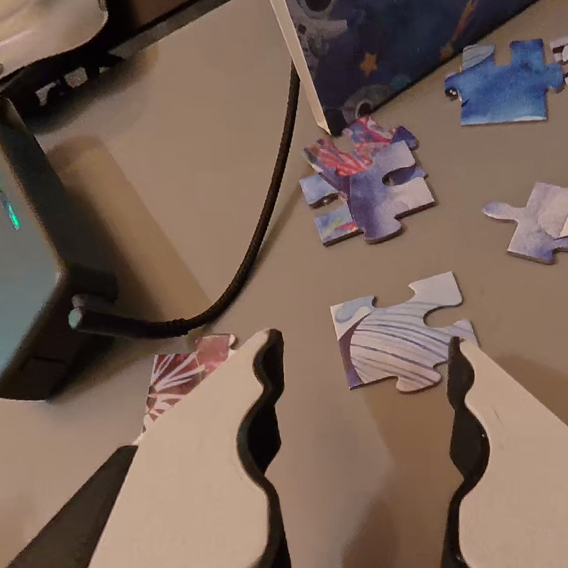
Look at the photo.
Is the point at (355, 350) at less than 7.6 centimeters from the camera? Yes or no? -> No
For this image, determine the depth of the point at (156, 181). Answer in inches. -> 10.0 inches
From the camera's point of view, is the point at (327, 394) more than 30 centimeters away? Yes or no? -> No
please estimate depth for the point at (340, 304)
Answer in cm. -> 19.0 centimeters
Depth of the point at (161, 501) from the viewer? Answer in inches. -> 3.2 inches
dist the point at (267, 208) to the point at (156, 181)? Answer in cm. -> 6.4 centimeters
